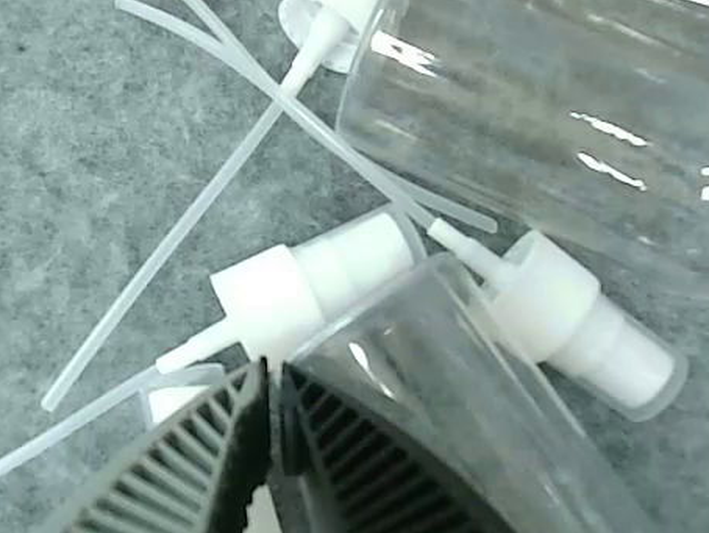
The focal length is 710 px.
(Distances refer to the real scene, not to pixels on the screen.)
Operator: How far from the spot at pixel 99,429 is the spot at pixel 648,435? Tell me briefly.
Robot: Somewhere around 11 centimetres.
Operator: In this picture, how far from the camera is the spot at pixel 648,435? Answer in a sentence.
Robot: That's 14 centimetres.
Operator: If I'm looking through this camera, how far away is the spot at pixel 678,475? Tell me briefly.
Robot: Looks like 14 centimetres.
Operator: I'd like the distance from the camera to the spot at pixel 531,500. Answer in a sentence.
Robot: That's 13 centimetres.
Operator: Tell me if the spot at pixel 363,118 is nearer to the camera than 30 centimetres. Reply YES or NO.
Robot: YES
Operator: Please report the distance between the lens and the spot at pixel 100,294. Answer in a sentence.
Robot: The spot at pixel 100,294 sits about 14 centimetres away.
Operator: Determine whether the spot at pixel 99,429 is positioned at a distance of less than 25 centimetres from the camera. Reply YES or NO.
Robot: YES
